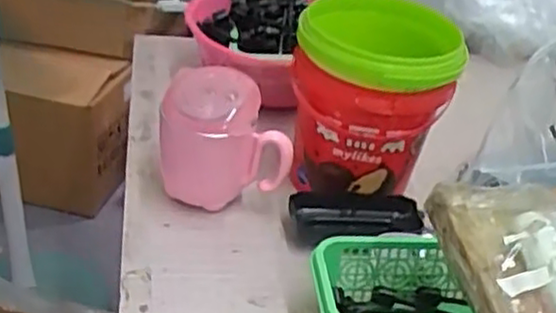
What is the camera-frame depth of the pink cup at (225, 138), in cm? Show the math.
Edge pixels: (218, 66), (218, 211)
Actual size across the line of sight ≈ 12.1 cm
Size in the image = 211 - 66 = 145 px
Focal length ≈ 700 px
Distance = focal length · actual size / size in the image = 700 · 12.1 / 145 = 58.4 cm
